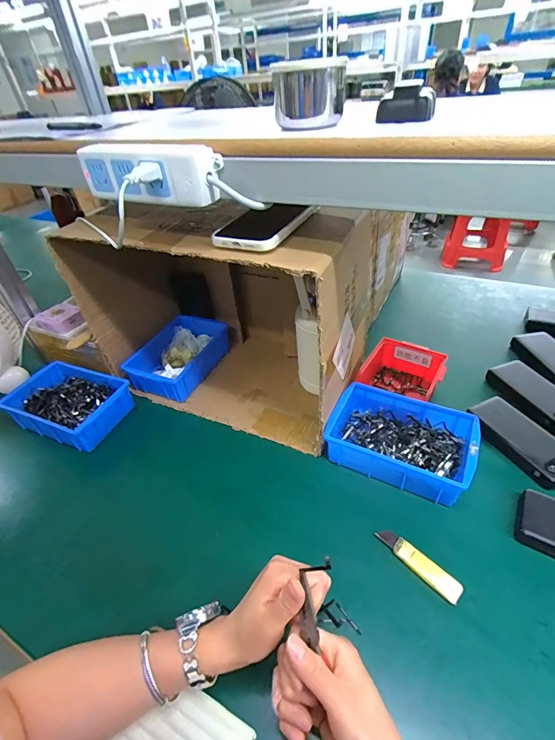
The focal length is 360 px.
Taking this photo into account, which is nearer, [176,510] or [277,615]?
[277,615]

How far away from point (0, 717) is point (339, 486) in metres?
0.42

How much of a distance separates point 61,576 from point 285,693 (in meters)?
0.35

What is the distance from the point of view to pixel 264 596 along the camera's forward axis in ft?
1.04

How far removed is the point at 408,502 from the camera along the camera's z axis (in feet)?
1.64

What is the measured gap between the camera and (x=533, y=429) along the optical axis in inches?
21.76

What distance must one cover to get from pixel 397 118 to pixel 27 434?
78.2 cm

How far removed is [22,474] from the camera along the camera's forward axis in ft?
2.04

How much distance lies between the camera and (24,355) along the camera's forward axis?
2.535ft

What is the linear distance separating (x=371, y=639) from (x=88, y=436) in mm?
511

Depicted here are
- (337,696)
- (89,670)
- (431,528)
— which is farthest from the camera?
(431,528)

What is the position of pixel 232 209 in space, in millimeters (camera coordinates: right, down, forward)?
(-66, -232, 516)

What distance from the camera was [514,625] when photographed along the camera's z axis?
385 mm

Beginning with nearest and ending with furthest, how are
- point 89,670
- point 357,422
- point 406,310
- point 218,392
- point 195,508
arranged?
point 89,670, point 195,508, point 357,422, point 218,392, point 406,310

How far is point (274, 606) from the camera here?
0.30 m

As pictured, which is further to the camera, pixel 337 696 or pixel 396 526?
pixel 396 526

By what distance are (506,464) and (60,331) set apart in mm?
856

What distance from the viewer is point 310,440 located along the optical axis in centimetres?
59.4

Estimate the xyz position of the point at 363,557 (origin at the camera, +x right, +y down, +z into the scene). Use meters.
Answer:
(0.109, 0.238, 0.450)

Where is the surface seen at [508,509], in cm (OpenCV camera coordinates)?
(31.1, 18.8, 47.9)

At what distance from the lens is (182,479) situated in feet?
1.90

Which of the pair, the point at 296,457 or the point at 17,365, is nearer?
the point at 296,457

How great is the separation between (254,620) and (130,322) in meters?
0.58
